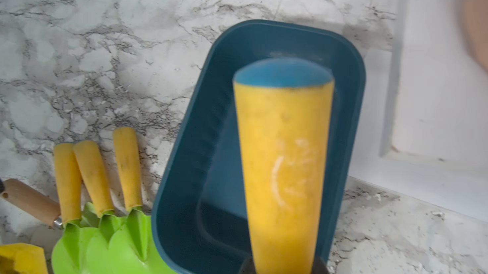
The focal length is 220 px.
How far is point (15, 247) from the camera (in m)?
0.26
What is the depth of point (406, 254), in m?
0.23
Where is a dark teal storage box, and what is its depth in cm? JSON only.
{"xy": [199, 212], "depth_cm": 26.2}
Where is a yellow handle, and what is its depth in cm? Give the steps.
Pixel: (124, 135)
Endpoints: (123, 127), (134, 207)
Size in the image = sqrt((134 - 123)^2 + (207 - 127)^2) = 81 px
Real size ≈ 9.7 cm
Depth = focal length * real size / size in the image = 220 * 9.7 / 81 = 26.3 cm
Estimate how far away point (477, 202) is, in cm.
21.9
